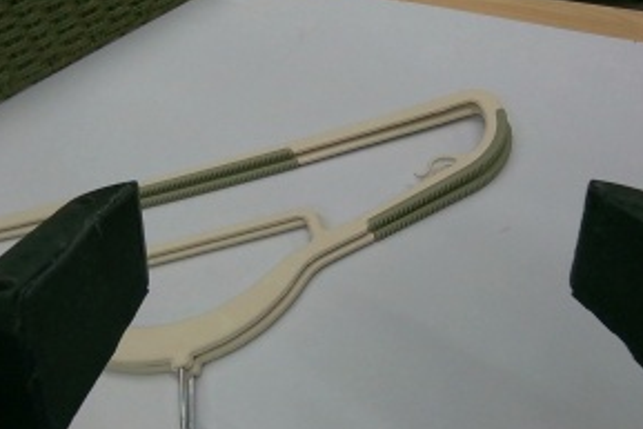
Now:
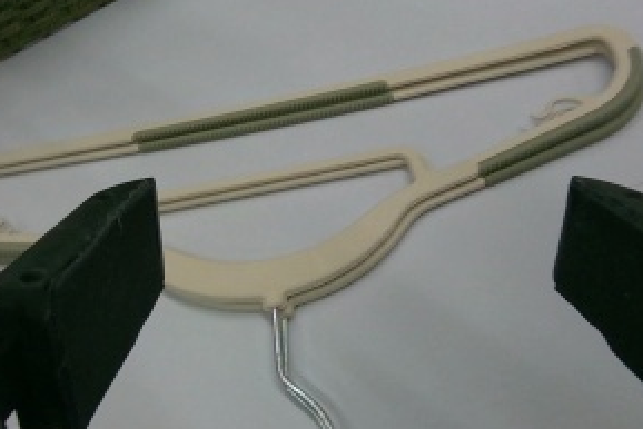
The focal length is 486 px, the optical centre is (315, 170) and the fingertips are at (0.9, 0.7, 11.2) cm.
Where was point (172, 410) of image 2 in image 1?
out of view
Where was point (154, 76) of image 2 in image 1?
[81, 151]
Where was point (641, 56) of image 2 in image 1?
[506, 117]
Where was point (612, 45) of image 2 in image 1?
[484, 107]
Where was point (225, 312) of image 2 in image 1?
[137, 375]
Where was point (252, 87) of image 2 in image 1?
[171, 159]
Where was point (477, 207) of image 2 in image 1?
[368, 261]
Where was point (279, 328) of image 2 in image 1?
[185, 387]
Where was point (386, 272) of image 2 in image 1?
[285, 327]
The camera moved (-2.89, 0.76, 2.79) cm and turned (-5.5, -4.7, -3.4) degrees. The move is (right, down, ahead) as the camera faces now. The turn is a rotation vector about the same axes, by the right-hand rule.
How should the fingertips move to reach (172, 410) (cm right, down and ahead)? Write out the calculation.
Same point in image 1: out of view, so can't triangulate
Depth by eye ≈ 17.6 cm
Right of the camera = (x - centre x) · depth / focal length = (172 - 315) · 17.6 / 486 = -5.2 cm
Down from the camera = (y - centre y) · depth / focal length = (410 - 170) · 17.6 / 486 = 8.7 cm
Offset = (right, down, depth) - fingertips = (-5.2, 8.7, 17.6) - (0.9, 0.7, 11.2) = (-6.1, 8.0, 6.4) cm
Between the fingers? no
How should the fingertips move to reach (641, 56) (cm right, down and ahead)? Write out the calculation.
Same point in image 1: (506, 117)
Lens distortion: small
Without the rotation = (506, 117) rotated by (5.5, 4.7, 3.4) degrees = (561, 80)
Shift in x = 561 - 641 = -80 px
Pixels from centre = 561 - 315 = 246 px
Depth = (focal length · move right - pixels from centre · move ahead) / shift = (486 · (-2.89) - 246 · 2.79) / (-80) = (-1404.54 - 686.34) / (-80) = -2090.88 / (-80) = 26.1 cm
Right of the camera ≈ 17.8 cm
Down from the camera ≈ -6.2 cm
Offset = (right, down, depth) - fingertips = (17.8, -6.2, 26.1) - (0.9, 0.7, 11.2) = (16.9, -6.9, 14.9) cm
Between the fingers? no
